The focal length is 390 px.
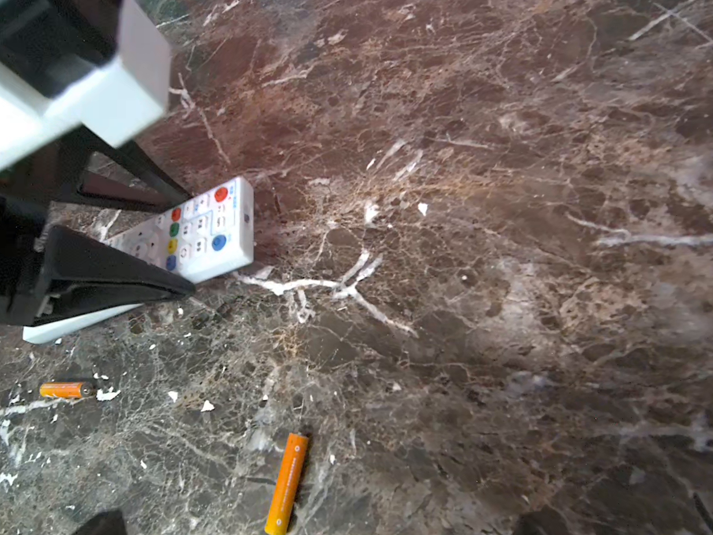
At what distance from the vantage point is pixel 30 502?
8.70 inches

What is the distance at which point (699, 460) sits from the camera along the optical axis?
147mm

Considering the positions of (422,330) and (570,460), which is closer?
(570,460)

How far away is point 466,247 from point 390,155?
0.262 feet

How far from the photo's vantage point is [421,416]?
18.0 cm

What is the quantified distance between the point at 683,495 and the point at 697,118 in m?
0.160

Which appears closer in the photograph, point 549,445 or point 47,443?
point 549,445

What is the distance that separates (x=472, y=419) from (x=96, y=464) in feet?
0.742

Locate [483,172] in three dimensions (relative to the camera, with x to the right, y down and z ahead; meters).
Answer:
(0.068, -0.048, 0.231)

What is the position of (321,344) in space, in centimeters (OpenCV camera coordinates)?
(-2.0, 4.1, 21.1)

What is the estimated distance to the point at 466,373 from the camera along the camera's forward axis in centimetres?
18.3

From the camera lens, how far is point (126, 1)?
0.119 m

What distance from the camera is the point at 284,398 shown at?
203mm

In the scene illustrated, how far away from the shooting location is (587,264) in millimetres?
191

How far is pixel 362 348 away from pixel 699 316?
0.454 feet

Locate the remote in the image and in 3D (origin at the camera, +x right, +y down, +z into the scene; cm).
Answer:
[213, 234], at (-7.8, -1.6, 20.6)

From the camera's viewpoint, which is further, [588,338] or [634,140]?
[634,140]

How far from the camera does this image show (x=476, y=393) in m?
0.178
